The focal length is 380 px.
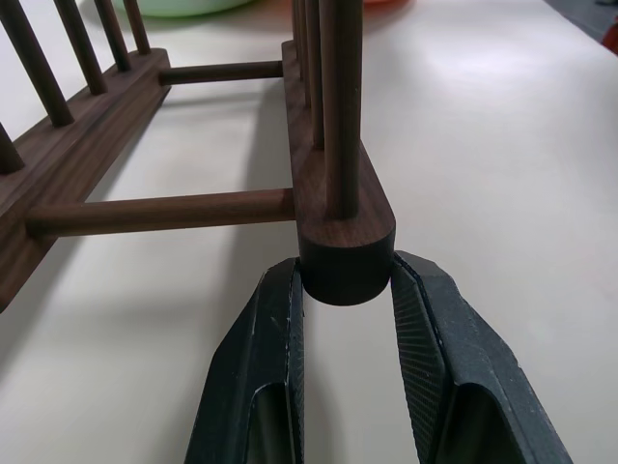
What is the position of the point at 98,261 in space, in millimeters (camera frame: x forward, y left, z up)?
(153, 85, -11)

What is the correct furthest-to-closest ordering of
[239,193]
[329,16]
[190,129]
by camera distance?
[190,129]
[239,193]
[329,16]

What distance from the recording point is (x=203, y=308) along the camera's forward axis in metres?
0.134

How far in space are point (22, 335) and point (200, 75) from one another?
15.8 centimetres

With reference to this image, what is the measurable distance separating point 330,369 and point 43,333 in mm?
100

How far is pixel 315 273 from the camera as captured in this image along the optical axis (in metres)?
0.089

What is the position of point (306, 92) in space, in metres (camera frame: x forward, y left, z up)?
(0.139, 0.001, 0.052)

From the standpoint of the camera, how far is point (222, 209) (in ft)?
0.372

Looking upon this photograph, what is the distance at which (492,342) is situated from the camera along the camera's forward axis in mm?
66

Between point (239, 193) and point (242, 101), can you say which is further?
point (242, 101)

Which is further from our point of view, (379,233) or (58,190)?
(58,190)

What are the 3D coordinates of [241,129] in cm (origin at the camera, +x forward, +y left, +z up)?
(21.3, 3.7, 5.9)

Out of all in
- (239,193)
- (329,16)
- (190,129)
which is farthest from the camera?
(190,129)

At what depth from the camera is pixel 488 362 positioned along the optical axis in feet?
0.204

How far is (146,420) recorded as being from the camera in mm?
109

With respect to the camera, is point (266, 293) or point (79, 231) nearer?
point (266, 293)

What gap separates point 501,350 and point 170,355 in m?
0.099

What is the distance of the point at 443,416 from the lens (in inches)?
2.45

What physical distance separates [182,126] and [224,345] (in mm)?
178

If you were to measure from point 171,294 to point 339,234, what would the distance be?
0.081m

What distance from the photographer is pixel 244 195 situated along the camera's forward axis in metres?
0.115

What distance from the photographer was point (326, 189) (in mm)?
90
